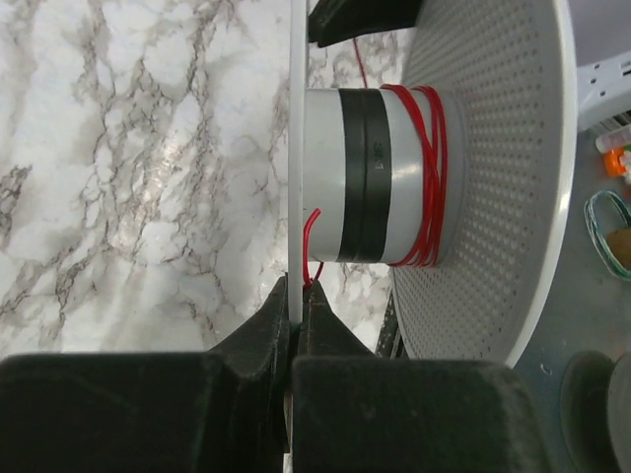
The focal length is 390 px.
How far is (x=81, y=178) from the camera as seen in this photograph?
13.22 inches

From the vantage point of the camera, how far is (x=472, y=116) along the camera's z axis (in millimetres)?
144

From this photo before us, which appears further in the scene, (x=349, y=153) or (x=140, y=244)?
(x=140, y=244)

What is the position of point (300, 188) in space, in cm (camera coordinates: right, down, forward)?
(-0.4, -1.3, 9.6)

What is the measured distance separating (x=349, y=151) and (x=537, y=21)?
0.070 metres

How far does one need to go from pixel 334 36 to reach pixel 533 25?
11.8 cm

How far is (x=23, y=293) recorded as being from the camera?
11.76 inches

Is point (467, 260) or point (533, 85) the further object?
point (467, 260)

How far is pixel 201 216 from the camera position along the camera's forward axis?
37.8 cm

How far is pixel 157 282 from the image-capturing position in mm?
346

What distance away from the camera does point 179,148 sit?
38.3 cm

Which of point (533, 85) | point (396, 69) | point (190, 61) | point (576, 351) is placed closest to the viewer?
point (533, 85)

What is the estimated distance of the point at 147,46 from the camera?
391 mm

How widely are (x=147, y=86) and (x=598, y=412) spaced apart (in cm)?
67.3

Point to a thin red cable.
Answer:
(431, 168)

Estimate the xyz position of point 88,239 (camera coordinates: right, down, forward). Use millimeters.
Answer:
(-197, -1, 328)

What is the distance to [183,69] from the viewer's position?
15.91 inches

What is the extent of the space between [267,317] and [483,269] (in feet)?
0.250
